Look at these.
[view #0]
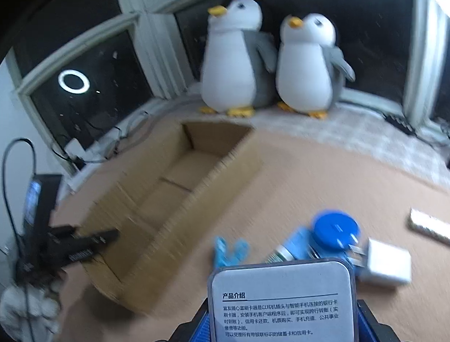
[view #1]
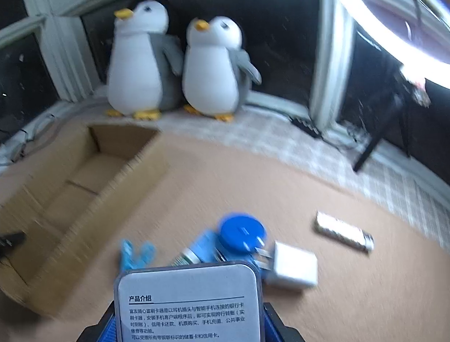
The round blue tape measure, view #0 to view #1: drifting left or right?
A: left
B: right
A: left
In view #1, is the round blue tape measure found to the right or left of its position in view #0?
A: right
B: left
B: left
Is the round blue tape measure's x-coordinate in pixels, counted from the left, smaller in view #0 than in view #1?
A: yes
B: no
B: no
